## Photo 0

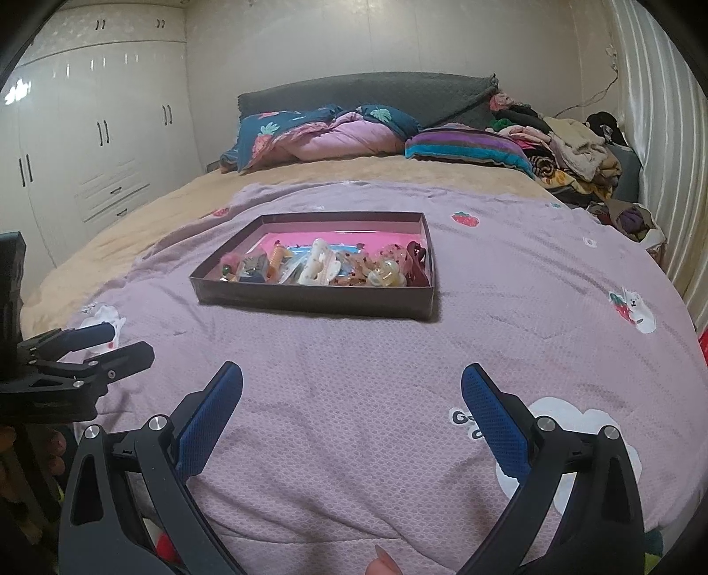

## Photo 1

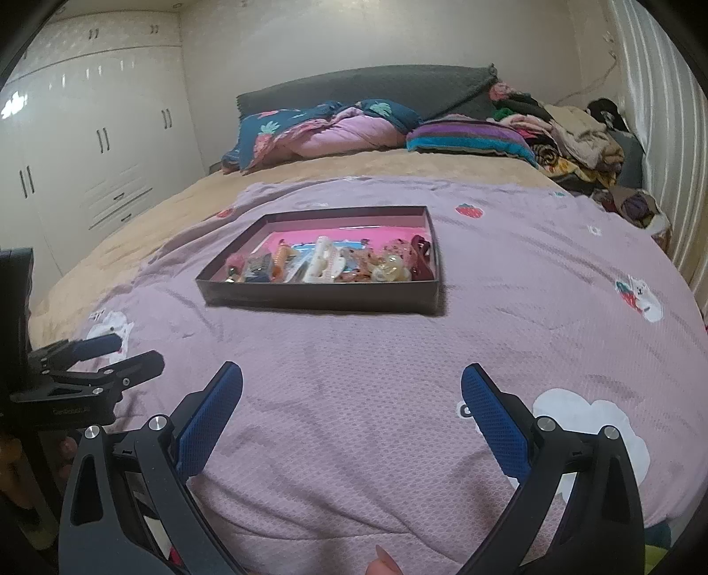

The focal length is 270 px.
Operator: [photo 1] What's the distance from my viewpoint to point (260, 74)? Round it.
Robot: ~71 inches.
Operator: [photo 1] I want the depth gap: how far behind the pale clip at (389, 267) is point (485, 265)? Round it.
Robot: ~2 inches.
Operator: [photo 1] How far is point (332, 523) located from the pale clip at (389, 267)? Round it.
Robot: ~9 inches.
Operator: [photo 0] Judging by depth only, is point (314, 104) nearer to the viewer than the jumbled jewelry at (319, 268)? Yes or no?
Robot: No.
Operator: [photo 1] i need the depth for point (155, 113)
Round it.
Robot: ~65 inches.
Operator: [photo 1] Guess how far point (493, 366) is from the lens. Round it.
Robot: ~8 inches.
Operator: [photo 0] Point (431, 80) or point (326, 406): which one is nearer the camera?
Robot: Point (326, 406).
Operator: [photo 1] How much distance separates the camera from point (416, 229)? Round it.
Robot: ~17 inches.
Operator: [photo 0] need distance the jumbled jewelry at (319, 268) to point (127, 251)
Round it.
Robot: ~26 inches.
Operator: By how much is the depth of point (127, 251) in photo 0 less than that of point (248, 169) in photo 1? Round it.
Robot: 29 inches.
